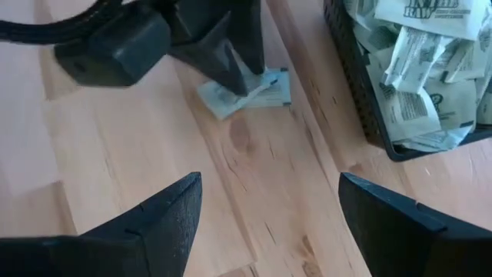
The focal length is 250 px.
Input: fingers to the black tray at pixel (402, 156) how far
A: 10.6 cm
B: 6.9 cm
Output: A
